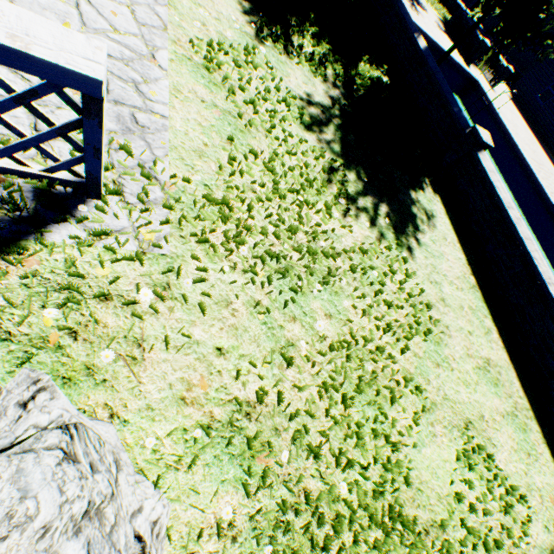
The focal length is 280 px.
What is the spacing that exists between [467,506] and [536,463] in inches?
73.9

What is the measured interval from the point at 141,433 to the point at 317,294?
1.93 metres

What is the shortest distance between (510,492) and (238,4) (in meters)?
7.93

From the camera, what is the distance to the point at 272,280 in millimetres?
2717

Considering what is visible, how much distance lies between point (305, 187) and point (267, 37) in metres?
3.15

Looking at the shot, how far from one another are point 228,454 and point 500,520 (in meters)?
3.24

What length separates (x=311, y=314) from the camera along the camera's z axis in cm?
280

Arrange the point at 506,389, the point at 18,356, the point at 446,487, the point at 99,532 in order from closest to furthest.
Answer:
1. the point at 99,532
2. the point at 18,356
3. the point at 446,487
4. the point at 506,389

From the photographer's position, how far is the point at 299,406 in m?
2.35

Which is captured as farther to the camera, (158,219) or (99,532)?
(158,219)

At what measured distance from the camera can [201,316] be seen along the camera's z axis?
221 centimetres

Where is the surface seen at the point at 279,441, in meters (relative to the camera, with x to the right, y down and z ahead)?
(0.02, 1.27, 2.15)

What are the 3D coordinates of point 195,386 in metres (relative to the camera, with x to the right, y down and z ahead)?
(-0.59, 0.79, 1.99)

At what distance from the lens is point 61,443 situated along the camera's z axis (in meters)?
1.23

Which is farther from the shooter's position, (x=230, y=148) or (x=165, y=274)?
(x=230, y=148)

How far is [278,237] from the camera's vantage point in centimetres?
293

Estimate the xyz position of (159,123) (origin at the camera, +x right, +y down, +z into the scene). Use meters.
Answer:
(-1.17, -1.53, 2.75)

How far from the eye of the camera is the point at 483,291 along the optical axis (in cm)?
511

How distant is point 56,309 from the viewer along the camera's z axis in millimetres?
1714

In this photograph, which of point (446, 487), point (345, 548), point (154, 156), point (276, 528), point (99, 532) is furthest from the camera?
point (446, 487)

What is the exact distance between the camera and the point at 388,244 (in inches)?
159

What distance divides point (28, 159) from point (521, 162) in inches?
713
